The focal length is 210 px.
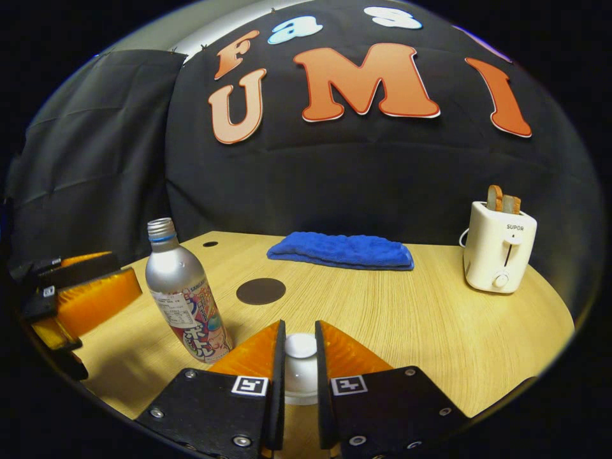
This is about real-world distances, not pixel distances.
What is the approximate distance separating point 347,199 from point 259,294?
1.206ft

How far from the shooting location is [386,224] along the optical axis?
0.538 meters

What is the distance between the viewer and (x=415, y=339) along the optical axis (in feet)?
0.686

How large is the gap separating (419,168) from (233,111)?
2.138 ft

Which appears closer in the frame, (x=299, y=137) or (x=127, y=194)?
(x=299, y=137)

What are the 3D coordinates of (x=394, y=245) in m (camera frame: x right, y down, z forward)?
(0.222, 0.045, 0.475)

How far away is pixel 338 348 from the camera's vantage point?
101 mm

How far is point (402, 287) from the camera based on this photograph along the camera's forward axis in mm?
349

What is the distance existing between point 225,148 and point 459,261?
849mm

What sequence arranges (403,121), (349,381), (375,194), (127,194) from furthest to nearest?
(127,194) > (375,194) > (403,121) > (349,381)

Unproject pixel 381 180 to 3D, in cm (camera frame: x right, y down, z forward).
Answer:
(19.7, -14.5, 49.2)

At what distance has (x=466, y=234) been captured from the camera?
0.446 metres

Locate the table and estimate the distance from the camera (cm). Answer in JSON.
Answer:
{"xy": [429, 319], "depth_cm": 24.2}

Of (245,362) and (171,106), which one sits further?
(171,106)

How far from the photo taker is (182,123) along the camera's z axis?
710 millimetres

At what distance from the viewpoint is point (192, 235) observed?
0.905m

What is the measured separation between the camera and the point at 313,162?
550 millimetres

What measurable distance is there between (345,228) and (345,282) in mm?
240
